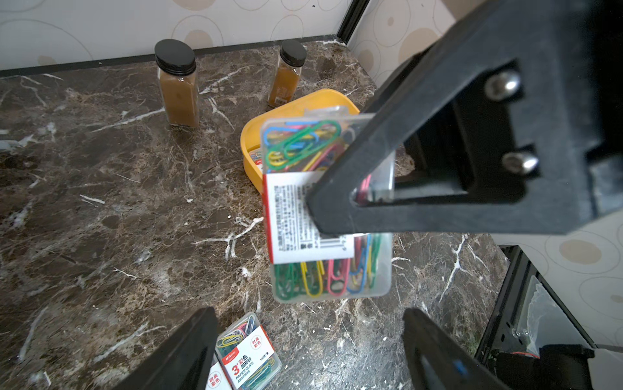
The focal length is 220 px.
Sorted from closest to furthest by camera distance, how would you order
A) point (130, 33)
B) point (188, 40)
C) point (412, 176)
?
point (412, 176), point (130, 33), point (188, 40)

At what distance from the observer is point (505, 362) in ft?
1.20

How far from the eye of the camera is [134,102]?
32.8 cm

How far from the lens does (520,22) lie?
52 millimetres

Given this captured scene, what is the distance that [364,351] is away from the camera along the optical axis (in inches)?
12.45

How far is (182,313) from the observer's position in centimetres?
25.5

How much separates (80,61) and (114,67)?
57 millimetres

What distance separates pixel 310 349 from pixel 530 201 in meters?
0.30

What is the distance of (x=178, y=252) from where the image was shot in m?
0.28

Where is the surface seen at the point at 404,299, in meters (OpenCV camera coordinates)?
(0.165, 0.169, 0.376)

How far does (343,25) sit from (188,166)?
1.956ft

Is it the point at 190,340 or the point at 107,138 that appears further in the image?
the point at 107,138

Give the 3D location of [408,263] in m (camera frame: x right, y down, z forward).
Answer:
(0.187, 0.120, 0.408)

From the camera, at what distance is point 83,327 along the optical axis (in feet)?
0.72

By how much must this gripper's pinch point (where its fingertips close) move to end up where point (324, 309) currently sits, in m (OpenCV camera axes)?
(0.022, 0.106, 0.221)

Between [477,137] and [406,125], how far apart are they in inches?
1.12

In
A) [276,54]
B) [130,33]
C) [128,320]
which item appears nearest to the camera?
[128,320]

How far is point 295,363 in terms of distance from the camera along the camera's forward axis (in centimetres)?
27.7

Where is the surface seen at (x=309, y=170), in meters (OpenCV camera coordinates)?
(0.000, -0.008, 0.078)

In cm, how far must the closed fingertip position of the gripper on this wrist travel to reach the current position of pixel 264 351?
19.9

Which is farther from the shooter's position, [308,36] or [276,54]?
[308,36]

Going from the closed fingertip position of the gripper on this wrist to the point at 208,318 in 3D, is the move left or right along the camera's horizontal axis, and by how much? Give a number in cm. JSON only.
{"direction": "left", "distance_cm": 4.0}

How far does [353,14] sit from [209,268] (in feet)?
2.28

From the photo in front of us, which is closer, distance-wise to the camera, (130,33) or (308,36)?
(130,33)

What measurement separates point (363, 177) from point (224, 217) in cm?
28.4

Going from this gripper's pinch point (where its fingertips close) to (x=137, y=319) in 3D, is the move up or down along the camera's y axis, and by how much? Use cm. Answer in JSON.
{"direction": "down", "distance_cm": 7.7}

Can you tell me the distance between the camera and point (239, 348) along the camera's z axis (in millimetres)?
241
